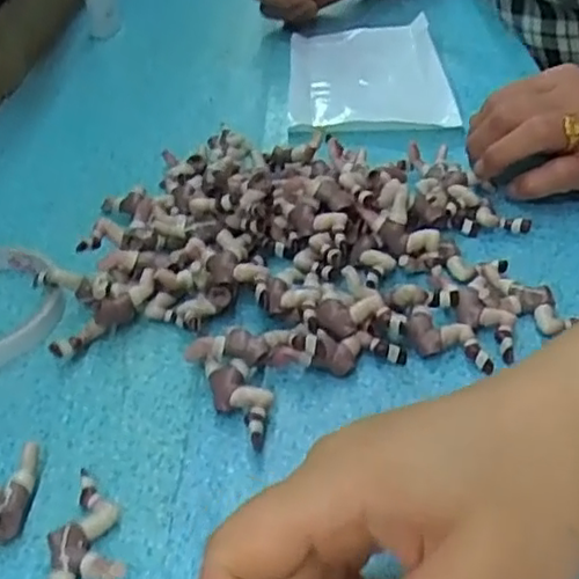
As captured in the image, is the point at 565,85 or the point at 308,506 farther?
the point at 565,85

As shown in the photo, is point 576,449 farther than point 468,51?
No

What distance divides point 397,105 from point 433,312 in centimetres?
25.4

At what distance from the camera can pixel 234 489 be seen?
11.37 inches

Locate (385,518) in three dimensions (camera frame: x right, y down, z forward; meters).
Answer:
(0.024, 0.056, 0.184)

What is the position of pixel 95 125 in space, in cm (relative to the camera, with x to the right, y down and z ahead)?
(-14.2, -12.0, 53.8)

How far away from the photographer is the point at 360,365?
33.3cm

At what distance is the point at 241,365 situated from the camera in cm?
31.9

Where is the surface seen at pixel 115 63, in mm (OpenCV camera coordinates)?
(-152, -198, 641)

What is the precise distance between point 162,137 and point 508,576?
414 mm

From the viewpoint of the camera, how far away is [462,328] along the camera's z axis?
0.335m

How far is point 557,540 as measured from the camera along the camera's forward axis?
18.3cm

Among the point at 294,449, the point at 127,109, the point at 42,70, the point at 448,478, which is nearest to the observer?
the point at 448,478

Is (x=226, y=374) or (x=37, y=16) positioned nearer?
(x=226, y=374)

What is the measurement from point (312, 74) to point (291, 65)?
0.080ft

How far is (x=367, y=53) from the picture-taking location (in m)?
0.602

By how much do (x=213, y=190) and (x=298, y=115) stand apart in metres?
0.146

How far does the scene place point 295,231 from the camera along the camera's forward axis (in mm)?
393

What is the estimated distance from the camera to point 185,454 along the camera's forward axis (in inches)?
11.91

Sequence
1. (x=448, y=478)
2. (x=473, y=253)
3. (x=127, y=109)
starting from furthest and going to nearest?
(x=127, y=109), (x=473, y=253), (x=448, y=478)

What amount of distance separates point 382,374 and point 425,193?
0.142 meters

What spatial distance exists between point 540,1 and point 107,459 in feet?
1.557

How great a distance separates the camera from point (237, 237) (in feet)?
1.269
